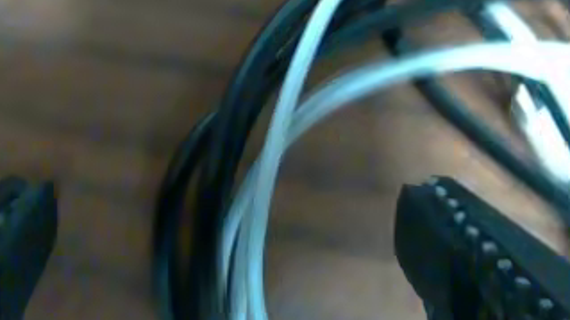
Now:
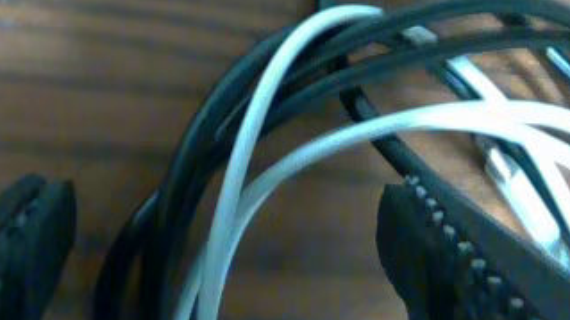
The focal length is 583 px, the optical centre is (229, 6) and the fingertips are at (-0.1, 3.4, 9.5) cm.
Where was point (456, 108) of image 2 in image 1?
[488, 49]
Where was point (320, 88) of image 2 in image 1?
[363, 26]
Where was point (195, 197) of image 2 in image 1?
[250, 119]
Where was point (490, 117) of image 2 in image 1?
[519, 58]
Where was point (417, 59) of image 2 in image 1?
[455, 2]
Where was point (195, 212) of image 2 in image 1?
[249, 135]
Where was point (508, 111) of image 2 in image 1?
[536, 53]
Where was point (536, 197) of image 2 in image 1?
[558, 135]
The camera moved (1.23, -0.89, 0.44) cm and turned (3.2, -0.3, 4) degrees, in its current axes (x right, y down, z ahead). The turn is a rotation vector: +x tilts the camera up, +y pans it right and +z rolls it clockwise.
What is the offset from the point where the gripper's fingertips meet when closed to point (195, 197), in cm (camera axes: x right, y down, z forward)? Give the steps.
In image 1: (250, 119)
Lens distortion: small
Without the rotation = (250, 119) rotated by (-3.2, 0.3, -4) degrees = (262, 151)
Shift in x = 262 − 195 = 67 px
Pixels from centre = 262 − 229 = 33 px
Depth = (focal length × move right − pixels from centre × move ahead) / shift = (583 × 1.23 − 33 × 0.44) / 67 = (717.09 − 14.52) / 67 = 702.57 / 67 = 10.5 cm
Right of the camera = (x − centre x) × depth / focal length = (195 − 229) × 10.5 / 583 = -0.6 cm
Down from the camera = (y − centre y) × depth / focal length = (197 − 6) × 10.5 / 583 = 3.4 cm
Offset = (right, down, depth) − fingertips = (-0.6, 3.4, 10.5) − (-0.1, 3.4, 9.5) = (-0.5, 0.0, 1.0) cm
Would the fingertips close on that exact spot? maybe
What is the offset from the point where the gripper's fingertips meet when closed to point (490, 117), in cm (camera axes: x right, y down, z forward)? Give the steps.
In image 1: (519, 58)
Lens distortion: small
Without the rotation = (519, 58) rotated by (-3.2, 0.3, -4) degrees = (529, 70)
Shift in y = 70 − 117 = -47 px
Pixels from centre = 70 − 6 = 64 px
Depth = (focal length × move down − pixels from centre × move ahead) / shift = (583 × (-0.89) − 64 × 0.44) / (-47) = (-518.87 − 28.16) / (-47) = -547.03 / (-47) = 11.6 cm
Right of the camera = (x − centre x) × depth / focal length = (490 − 229) × 11.6 / 583 = 5.2 cm
Down from the camera = (y − centre y) × depth / focal length = (117 − 6) × 11.6 / 583 = 2.2 cm
Offset = (right, down, depth) − fingertips = (5.2, 2.2, 11.6) − (-0.1, 3.4, 9.5) = (5.3, -1.2, 2.1) cm
Would the fingertips close on that exact spot? no
